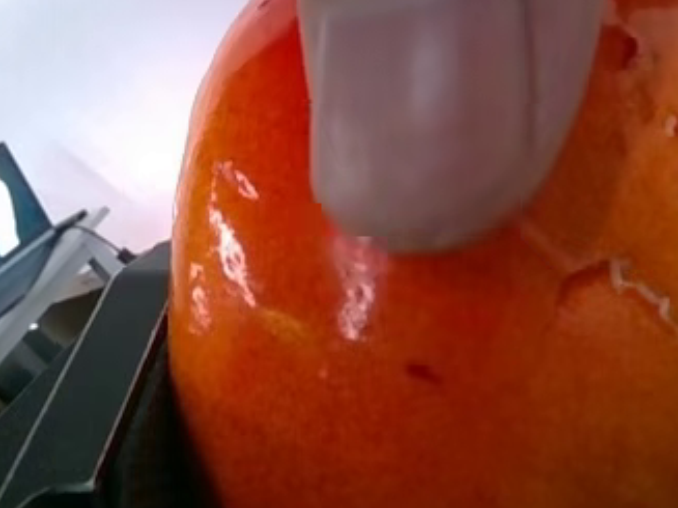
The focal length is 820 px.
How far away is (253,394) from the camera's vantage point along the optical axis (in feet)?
0.202

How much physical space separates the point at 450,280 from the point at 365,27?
0.018 meters

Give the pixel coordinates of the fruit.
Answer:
[523,330]

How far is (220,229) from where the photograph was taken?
0.063m

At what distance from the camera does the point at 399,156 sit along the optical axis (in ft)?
0.168

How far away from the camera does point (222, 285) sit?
2.46 inches

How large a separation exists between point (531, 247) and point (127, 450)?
0.033m

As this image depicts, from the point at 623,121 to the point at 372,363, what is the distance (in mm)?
25

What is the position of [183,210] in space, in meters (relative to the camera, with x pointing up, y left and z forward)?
(0.004, 0.013, 0.068)

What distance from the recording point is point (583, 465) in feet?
0.191

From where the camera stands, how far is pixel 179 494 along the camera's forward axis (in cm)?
7.0

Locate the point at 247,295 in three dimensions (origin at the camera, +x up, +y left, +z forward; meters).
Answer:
(-0.003, 0.007, 0.061)

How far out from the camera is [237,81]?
6.5cm

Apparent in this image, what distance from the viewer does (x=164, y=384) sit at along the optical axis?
0.222ft
